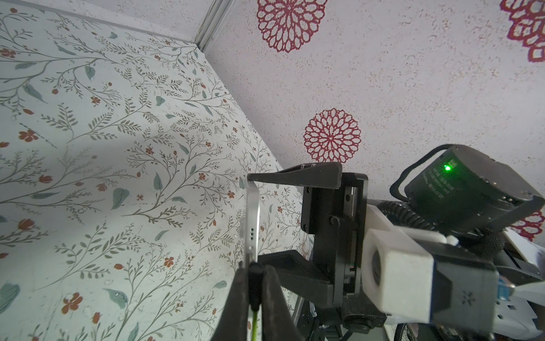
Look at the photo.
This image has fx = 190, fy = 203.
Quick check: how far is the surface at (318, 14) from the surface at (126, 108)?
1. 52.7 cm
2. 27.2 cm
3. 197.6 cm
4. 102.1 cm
1
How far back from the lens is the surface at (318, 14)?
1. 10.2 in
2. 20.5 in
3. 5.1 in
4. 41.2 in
2
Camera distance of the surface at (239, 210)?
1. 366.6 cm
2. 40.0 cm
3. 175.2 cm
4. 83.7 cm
2
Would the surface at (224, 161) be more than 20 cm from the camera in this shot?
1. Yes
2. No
1
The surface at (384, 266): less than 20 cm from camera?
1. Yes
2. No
1
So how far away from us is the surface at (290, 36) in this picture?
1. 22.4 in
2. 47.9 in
1
